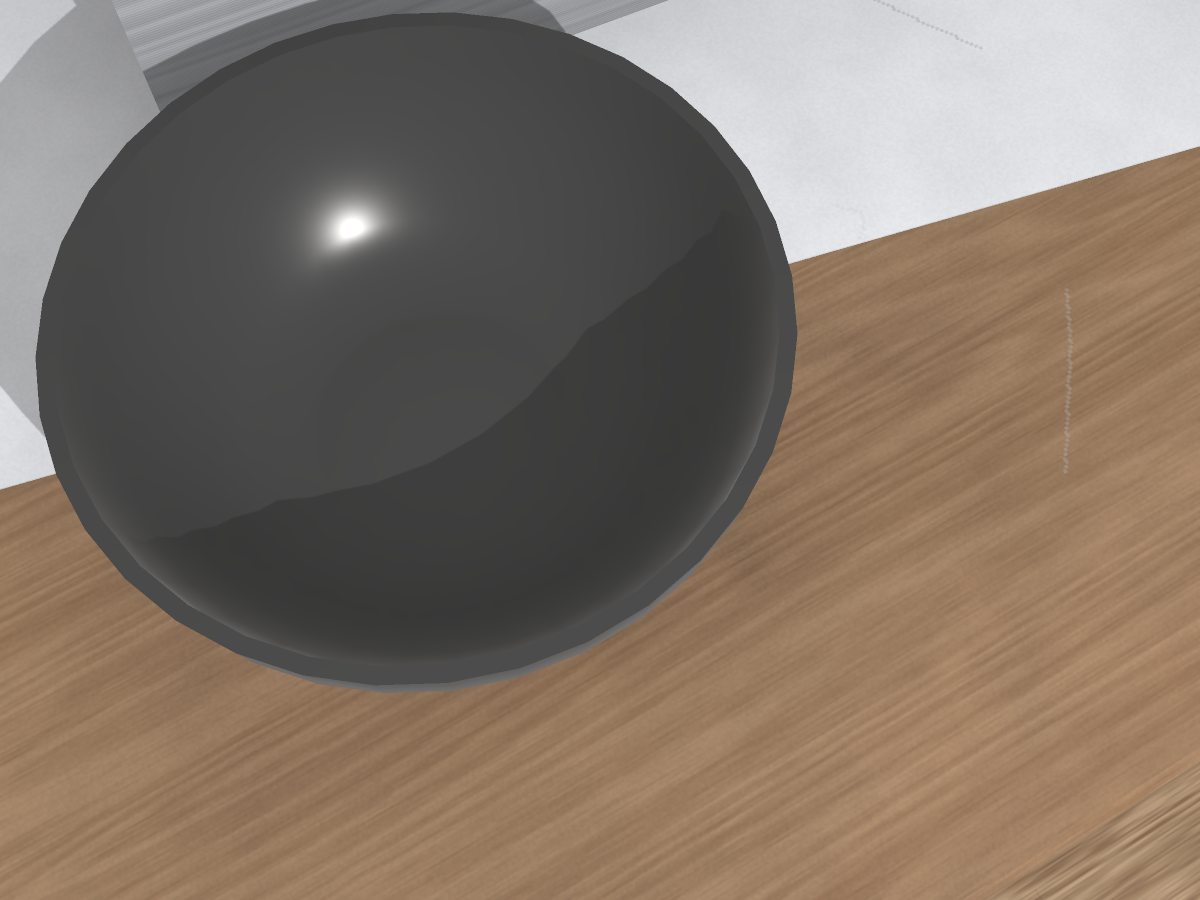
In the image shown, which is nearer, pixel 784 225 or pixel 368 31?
pixel 368 31

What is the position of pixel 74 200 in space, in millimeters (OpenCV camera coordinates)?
(-110, -52, 330)

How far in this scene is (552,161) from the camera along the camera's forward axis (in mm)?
305

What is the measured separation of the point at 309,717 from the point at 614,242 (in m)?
0.11

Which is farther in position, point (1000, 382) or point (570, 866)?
point (1000, 382)

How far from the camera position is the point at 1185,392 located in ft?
1.02

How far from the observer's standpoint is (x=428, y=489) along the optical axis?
29.8 centimetres

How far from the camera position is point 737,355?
0.28 meters

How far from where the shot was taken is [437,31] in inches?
11.38

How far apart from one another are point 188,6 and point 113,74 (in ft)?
0.20

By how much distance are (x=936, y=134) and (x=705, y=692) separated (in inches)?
5.20

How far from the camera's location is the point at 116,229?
27.9cm

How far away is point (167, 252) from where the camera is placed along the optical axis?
0.29 metres

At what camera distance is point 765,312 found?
0.27m

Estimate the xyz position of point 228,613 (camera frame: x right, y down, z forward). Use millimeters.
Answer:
(-62, 27, 262)

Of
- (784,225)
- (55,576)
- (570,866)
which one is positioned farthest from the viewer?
(784,225)

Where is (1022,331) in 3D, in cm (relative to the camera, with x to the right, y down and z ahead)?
(8.5, -2.4, 31.6)

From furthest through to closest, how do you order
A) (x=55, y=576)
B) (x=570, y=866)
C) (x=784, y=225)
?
(x=784, y=225), (x=55, y=576), (x=570, y=866)

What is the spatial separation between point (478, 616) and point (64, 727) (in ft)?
0.26

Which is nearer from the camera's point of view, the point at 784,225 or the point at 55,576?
the point at 55,576

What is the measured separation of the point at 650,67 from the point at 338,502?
12.0 centimetres

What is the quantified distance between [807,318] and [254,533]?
0.383 feet

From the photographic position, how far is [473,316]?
1.028 feet
